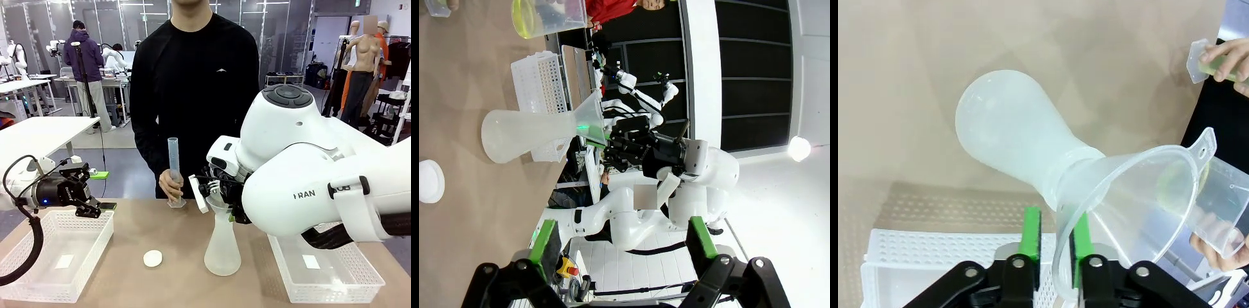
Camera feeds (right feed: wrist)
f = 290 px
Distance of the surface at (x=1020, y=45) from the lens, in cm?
approx. 29.9 cm
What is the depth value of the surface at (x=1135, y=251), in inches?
approx. 6.6 in
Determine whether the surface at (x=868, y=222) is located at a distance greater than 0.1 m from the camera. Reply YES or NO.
YES
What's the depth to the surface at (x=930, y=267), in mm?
approx. 265 mm
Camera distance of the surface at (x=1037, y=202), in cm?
approx. 38.9 cm
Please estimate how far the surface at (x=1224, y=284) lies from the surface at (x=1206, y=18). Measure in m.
approx. 1.268 m
